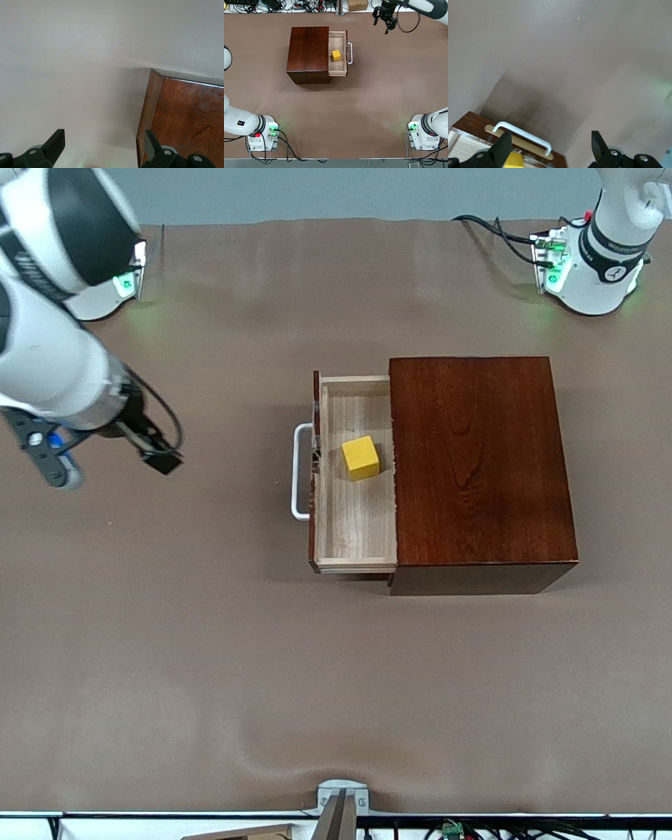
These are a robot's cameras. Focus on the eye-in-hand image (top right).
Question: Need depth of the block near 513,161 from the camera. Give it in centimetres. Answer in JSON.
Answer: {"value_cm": 36.9}

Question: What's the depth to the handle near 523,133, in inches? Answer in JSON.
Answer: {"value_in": 14.1}

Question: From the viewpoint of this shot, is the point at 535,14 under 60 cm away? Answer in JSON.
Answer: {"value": true}

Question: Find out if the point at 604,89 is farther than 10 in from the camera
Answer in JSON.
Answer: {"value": true}

